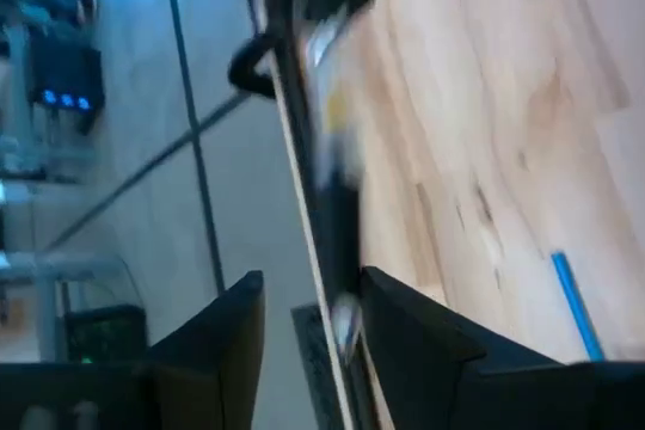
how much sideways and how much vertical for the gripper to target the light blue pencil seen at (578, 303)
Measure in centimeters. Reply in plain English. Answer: The move is 20.0cm right and 8.9cm down.
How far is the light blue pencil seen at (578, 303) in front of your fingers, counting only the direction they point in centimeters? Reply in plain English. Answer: Looks like 13.3cm.
